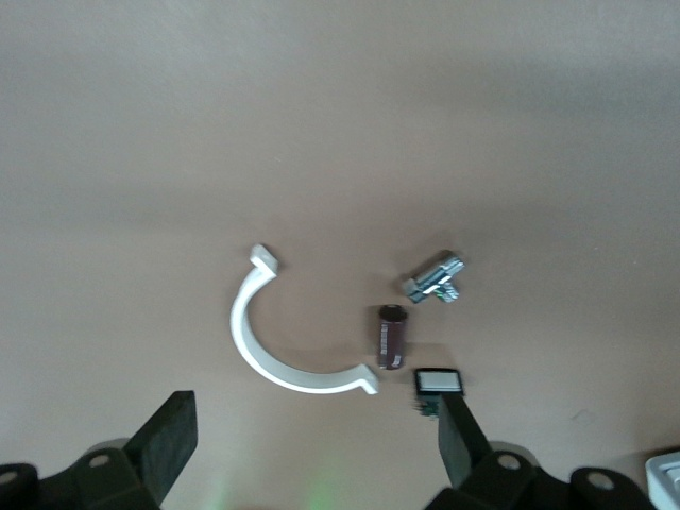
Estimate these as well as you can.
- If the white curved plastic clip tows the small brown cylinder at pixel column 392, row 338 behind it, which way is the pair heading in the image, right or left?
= left
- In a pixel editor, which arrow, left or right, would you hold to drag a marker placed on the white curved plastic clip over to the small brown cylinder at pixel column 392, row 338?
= right
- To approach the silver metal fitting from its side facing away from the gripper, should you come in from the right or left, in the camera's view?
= right
